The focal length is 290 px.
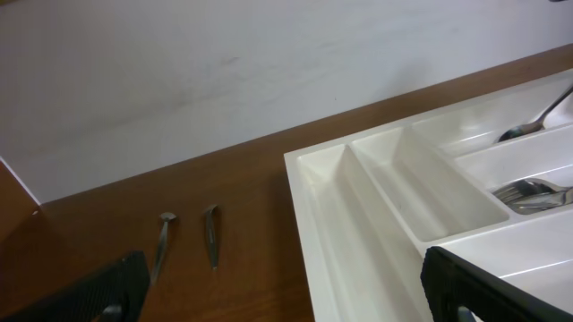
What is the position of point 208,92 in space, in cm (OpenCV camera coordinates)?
(-15.7, -13.7, 57.4)

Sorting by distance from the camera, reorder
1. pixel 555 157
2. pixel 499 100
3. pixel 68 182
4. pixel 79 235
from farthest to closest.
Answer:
pixel 68 182, pixel 79 235, pixel 499 100, pixel 555 157

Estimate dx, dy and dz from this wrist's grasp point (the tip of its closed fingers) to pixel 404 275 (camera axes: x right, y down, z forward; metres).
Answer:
(0.104, 0.066, 0.160)

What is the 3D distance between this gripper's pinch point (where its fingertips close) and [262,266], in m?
0.242

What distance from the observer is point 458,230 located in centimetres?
28.5

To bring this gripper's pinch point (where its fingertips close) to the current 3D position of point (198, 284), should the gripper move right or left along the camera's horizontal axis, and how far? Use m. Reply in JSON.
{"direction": "left", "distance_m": 0.099}

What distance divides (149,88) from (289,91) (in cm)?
27.3

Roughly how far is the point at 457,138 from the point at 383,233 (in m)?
0.221

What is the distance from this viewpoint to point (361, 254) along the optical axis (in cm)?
29.8

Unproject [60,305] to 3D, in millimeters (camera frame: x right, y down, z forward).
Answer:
(-48, 30, 61)

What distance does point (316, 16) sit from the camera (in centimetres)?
53.2

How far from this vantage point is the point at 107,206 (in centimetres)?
54.9

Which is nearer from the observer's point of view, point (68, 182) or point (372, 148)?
point (372, 148)

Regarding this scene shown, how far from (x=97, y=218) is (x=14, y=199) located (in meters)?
0.237

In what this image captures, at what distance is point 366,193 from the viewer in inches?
13.37

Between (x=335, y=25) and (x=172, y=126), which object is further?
(x=172, y=126)

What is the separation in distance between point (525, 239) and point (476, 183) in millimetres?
61

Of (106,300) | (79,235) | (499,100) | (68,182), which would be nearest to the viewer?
(106,300)

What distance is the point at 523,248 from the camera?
22.4cm

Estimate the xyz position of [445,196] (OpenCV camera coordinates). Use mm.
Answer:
(167, 36, 306)

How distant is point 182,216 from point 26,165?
0.422 m

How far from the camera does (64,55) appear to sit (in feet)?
1.698

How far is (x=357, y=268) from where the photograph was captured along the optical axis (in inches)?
11.19

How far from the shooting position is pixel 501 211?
23.6 centimetres

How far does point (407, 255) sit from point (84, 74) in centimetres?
61.0

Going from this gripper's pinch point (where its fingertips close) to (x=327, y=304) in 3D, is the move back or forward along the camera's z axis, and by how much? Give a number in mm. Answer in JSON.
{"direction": "forward", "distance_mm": 111}

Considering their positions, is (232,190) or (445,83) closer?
(232,190)
